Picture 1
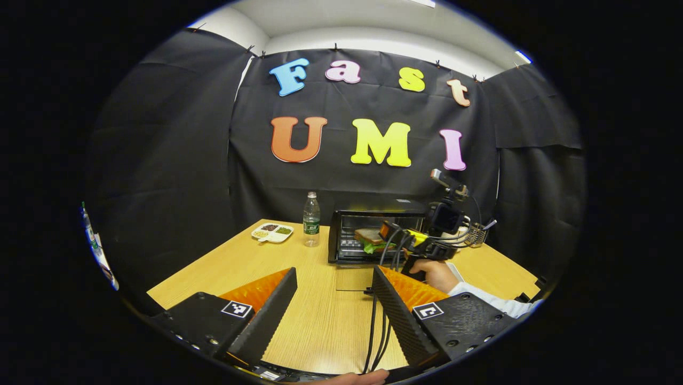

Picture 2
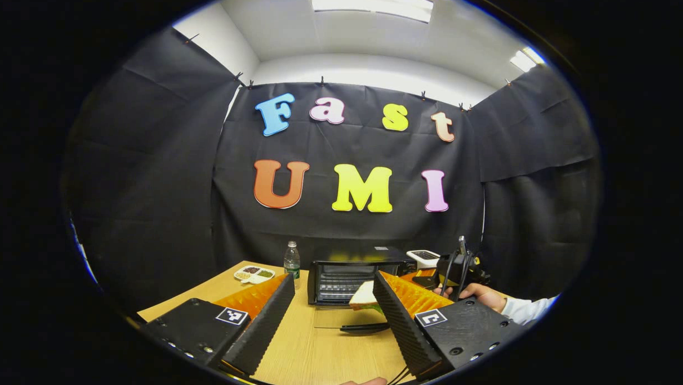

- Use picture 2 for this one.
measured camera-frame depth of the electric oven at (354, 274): 0.662 metres
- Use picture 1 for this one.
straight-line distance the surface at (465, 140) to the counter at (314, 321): 1.193 metres
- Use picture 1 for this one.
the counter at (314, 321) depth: 0.252 metres
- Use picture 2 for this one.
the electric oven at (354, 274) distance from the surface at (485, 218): 0.957 metres
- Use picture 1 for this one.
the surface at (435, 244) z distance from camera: 0.263 metres
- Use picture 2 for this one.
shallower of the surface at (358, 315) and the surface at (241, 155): The surface at (358, 315)
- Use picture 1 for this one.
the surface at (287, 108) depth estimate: 0.824 metres
